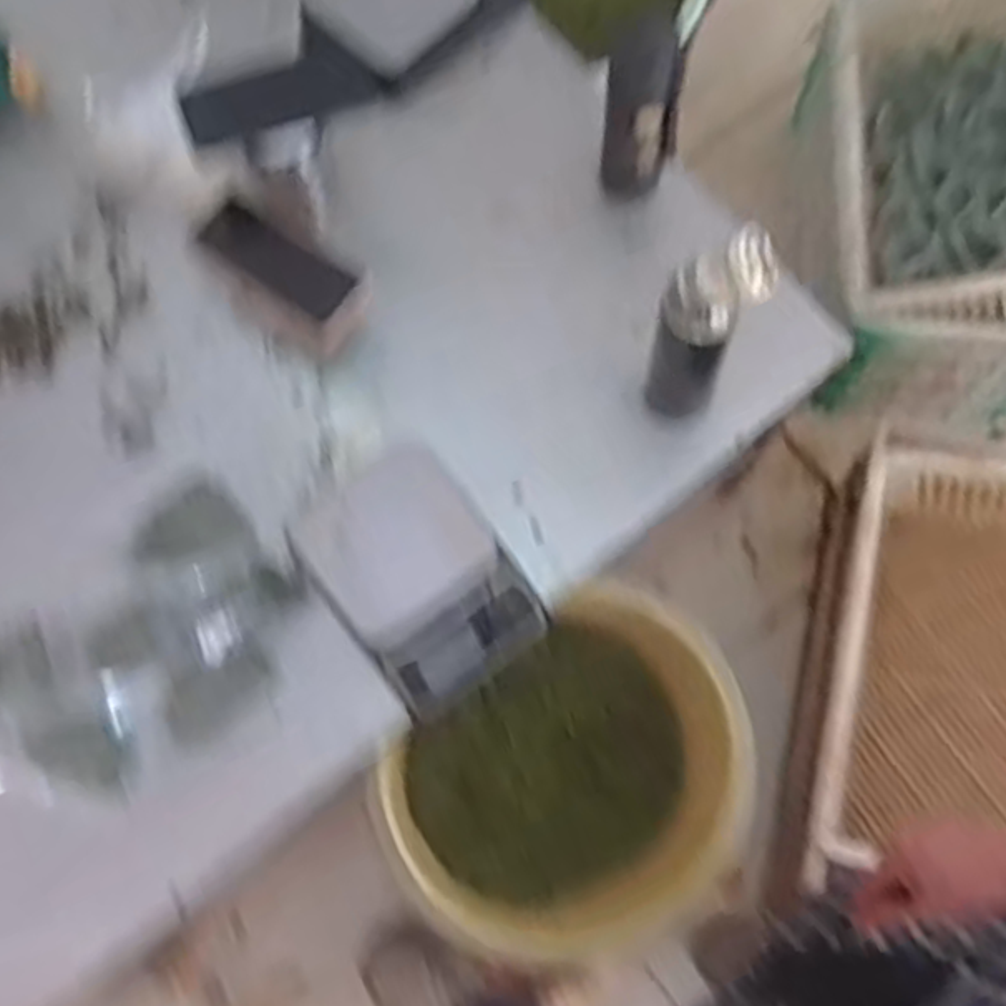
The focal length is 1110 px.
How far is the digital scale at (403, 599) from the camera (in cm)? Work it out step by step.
Opposite edges: (344, 477), (490, 676)
Actual span: about 22.1 cm
Span in pixels = sqrt((490 - 344)^2 + (676 - 477)^2) = 247 px
Distance from the camera = focal length * actual span / span in pixels = 1110 * 22.1 / 247 = 99.3 cm
